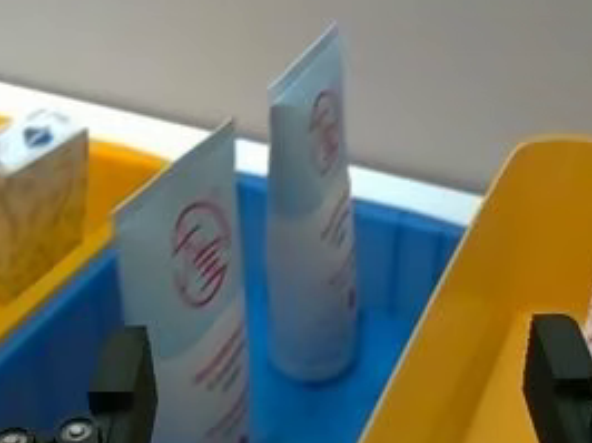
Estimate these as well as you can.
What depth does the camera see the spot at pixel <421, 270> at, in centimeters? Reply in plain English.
The range from the camera to the spot at pixel <421, 270> is 44.3 centimeters.
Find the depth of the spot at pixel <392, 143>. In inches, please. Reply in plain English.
From where the picture was taken, the spot at pixel <392, 143> is about 24.5 inches away.
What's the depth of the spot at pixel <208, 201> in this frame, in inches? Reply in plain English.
From the lens, the spot at pixel <208, 201> is about 11.5 inches away.
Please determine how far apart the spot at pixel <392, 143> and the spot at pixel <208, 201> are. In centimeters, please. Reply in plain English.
The estimated distance from the spot at pixel <208, 201> to the spot at pixel <392, 143> is 34.8 centimeters.
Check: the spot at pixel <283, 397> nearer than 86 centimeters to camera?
Yes
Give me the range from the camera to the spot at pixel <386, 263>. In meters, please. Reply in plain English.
Along the camera's viewing axis, the spot at pixel <386, 263> is 0.447 meters out.
